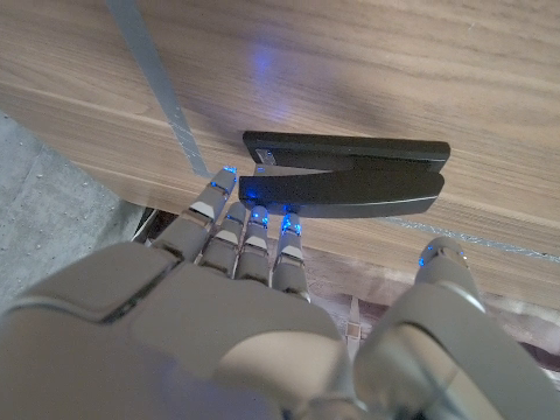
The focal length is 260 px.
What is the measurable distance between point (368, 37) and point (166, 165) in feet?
0.893

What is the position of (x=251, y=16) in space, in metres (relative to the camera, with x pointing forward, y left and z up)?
(0.131, 0.014, 0.088)

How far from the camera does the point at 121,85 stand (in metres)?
0.204

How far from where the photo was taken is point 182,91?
0.193 m

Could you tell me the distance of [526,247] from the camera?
0.307 meters

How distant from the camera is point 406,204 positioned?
177mm

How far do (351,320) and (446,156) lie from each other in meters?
0.396

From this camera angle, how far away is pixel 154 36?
0.509 feet

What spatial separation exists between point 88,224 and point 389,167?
0.535 metres

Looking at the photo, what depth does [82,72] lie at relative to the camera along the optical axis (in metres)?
0.200

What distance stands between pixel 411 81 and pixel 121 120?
0.249 meters

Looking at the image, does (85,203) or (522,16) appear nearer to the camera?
(522,16)

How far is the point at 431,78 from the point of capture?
13.9 centimetres

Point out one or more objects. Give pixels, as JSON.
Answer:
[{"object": "stapler", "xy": [350, 175]}]

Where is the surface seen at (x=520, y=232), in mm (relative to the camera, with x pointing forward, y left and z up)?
(274, -254, -23)

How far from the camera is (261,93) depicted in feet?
0.580

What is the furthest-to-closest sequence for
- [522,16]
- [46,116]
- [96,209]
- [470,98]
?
1. [96,209]
2. [46,116]
3. [470,98]
4. [522,16]

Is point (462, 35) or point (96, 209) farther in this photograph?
point (96, 209)
